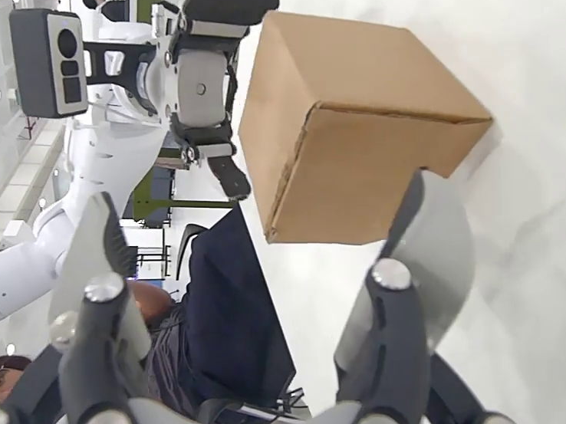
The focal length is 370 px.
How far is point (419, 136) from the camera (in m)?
0.140
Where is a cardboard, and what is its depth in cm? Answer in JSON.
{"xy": [350, 106], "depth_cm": 12.9}
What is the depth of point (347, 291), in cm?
25.8
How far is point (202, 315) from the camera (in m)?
0.773
